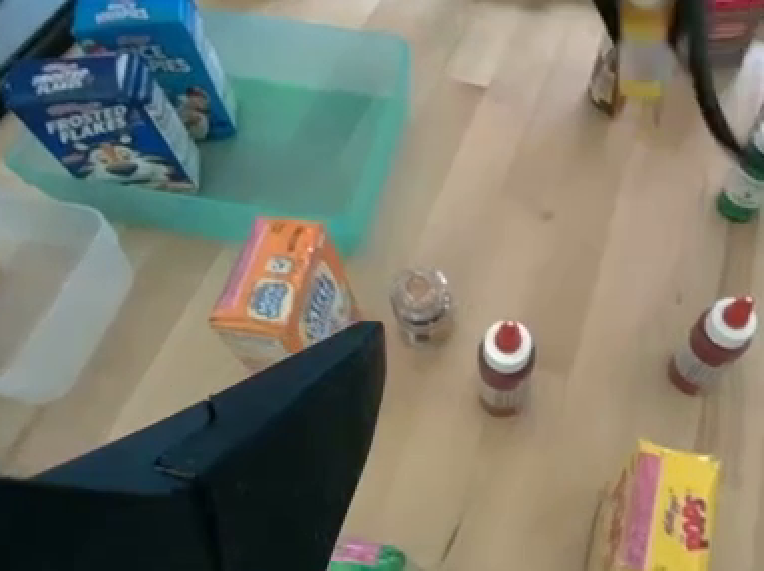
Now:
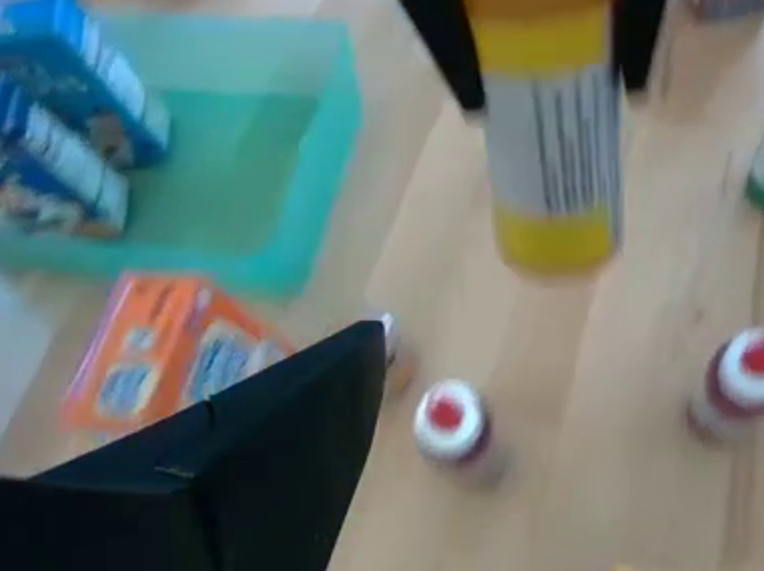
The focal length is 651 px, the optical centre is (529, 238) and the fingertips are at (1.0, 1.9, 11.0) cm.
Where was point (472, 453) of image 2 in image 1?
[522, 372]
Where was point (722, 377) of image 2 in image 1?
[706, 329]
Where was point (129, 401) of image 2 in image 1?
[273, 312]
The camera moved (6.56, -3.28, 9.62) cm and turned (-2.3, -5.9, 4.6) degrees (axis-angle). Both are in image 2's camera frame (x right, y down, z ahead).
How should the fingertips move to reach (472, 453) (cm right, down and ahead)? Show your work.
Same point in image 1: (522, 372)
Lens distortion: small
Corrected for the turn = (522, 372) rotated by (2.3, 5.9, -4.6) degrees = (599, 343)
Disparity in x = 599 − 472 = 127 px
Pixels from centre = 599 − 529 = 70 px
Depth = (focal length × move right − pixels from centre × move ahead) / disparity = (651 × 6.56 − 70 × 9.62) / 127 = (4270.56 − 673.4) / 127 = 3597.16 / 127 = 28.3 cm
Right of the camera = (x − centre x) × depth / focal length = (472 − 529) × 28.3 / 651 = -2.5 cm
Down from the camera = (y − centre y) × depth / focal length = (453 − 238) × 28.3 / 651 = 9.3 cm
Offset = (right, down, depth) − fingertips = (-2.5, 9.3, 28.3) − (1.0, 1.9, 11.0) = (-3.5, 7.4, 17.3) cm
Between the fingers? no
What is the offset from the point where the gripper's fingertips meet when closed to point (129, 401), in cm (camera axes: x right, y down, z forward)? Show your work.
Same point in image 1: (273, 312)
Lens distortion: small
Corrected for the turn = (273, 312) rotated by (2.3, 5.9, -4.6) degrees = (354, 300)
Disparity in x = 354 − 129 = 225 px
Pixels from centre = 354 − 529 = -175 px
Depth = (focal length × move right − pixels from centre × move ahead) / disparity = (651 × 6.56 − (-175) × 9.62) / 225 = (4270.56 − (-1683.5)) / 225 = 5954.06 / 225 = 26.5 cm
Right of the camera ≈ -16.5 cm
Down from the camera ≈ 6.7 cm
Offset = (right, down, depth) − fingertips = (-16.5, 6.7, 26.5) − (1.0, 1.9, 11.0) = (-17.5, 4.8, 15.5) cm
Between the fingers? no
